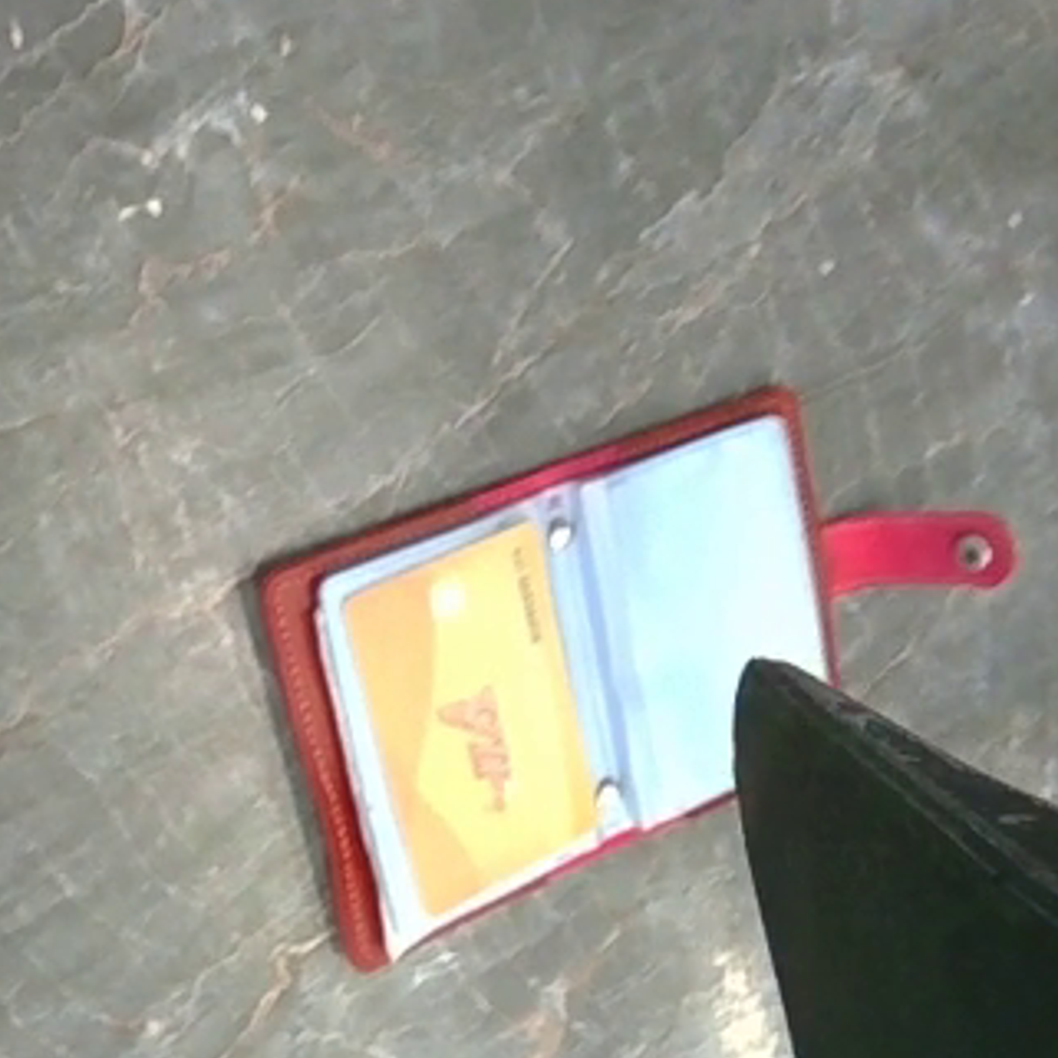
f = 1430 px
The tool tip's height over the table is 16.3 cm.
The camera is 29.5 cm above the table.
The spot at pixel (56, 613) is 0.0 cm above the table.
